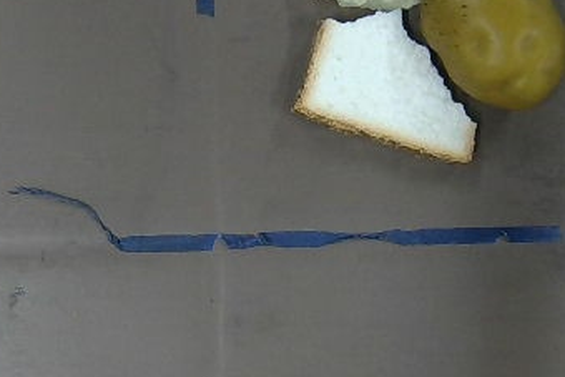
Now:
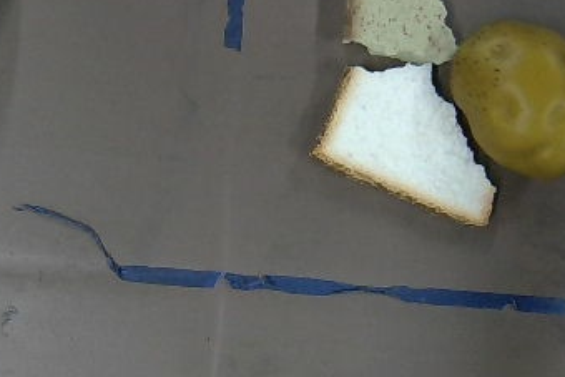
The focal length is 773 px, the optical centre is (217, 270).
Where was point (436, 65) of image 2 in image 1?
[405, 10]
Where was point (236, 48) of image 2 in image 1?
[209, 14]
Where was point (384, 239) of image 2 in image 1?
[373, 186]
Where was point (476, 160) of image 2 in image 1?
[454, 98]
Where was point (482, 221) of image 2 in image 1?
[466, 158]
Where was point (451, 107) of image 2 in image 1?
[424, 49]
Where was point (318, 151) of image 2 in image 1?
[299, 106]
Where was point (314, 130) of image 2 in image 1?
[294, 85]
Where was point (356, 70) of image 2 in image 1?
[328, 23]
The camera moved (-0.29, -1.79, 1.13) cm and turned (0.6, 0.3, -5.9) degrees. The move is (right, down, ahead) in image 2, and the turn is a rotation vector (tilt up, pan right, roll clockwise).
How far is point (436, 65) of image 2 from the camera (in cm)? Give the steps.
In image 1: (405, 10)
Lens distortion: small
Corrected for the turn = (405, 10) rotated by (-0.6, -0.3, 5.9) degrees = (425, 40)
Parallax in y = 40 - 65 = -25 px
Pixels from centre = 40 - 270 = -230 px
Depth = (focal length * move down - pixels from centre * move ahead) / parallax = (773 * (-1.79) - (-230) * 1.13) / (-25) = (-1383.67 - (-259.9)) / (-25) = -1123.77 / (-25) = 45.0 cm
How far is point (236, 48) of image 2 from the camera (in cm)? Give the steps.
In image 1: (209, 14)
Lens distortion: small
Corrected for the turn = (209, 14) rotated by (-0.6, -0.3, 5.9) degrees = (231, 23)
Parallax in y = 23 - 48 = -25 px
Pixels from centre = 23 - 270 = -247 px
Depth = (focal length * move down - pixels from centre * move ahead) / parallax = (773 * (-1.79) - (-247) * 1.13) / (-25) = (-1383.67 - (-279.11)) / (-25) = -1104.56 / (-25) = 44.2 cm
